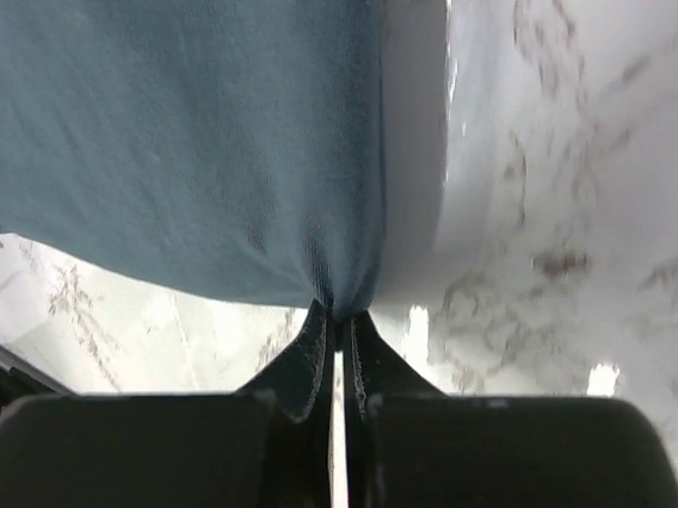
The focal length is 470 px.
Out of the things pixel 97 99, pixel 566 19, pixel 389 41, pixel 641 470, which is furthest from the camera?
pixel 97 99

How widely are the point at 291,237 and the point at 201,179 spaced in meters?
0.04

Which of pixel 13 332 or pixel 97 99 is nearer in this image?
pixel 97 99

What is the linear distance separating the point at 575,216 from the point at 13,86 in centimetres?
20.9

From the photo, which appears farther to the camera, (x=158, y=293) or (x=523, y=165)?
(x=158, y=293)

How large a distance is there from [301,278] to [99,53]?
0.330ft

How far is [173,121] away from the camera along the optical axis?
15.3cm

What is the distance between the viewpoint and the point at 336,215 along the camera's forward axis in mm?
133

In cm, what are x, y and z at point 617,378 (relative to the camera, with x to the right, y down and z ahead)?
(7.2, 3.2, 11.9)

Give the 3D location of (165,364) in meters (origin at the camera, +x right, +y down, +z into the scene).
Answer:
(-0.096, 0.061, 0.260)

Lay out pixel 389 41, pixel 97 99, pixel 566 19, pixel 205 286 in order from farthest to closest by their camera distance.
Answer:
pixel 205 286
pixel 97 99
pixel 389 41
pixel 566 19

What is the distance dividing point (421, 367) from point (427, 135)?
0.259ft

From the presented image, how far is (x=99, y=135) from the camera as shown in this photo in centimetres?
17.3

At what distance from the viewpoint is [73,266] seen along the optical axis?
26.2 centimetres

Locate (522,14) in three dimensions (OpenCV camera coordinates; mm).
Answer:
(37, -48, 91)

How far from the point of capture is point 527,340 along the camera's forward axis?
5.05 inches

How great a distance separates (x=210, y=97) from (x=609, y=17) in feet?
0.35

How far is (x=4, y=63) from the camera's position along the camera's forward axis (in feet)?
0.59

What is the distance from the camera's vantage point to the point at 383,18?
0.349 feet

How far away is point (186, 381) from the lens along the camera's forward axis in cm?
25.6

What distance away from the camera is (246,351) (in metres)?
0.21

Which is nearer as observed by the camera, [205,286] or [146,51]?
[146,51]

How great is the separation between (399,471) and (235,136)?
0.13 m
